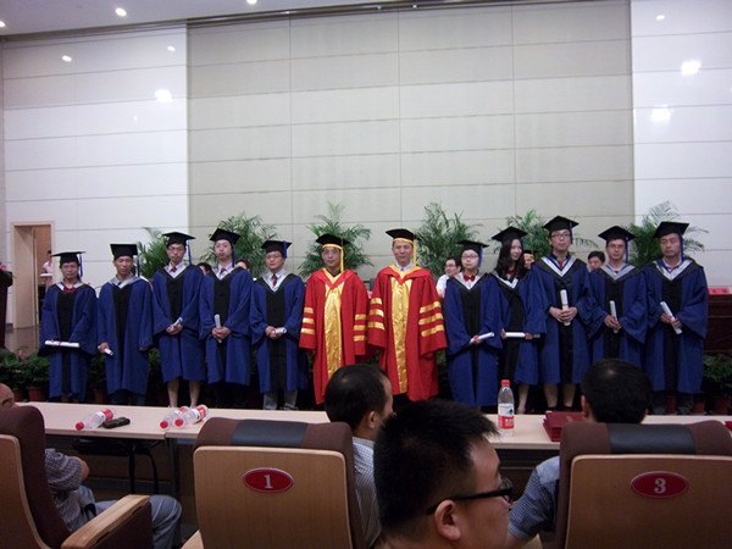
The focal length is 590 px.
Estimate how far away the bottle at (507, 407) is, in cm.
248.0
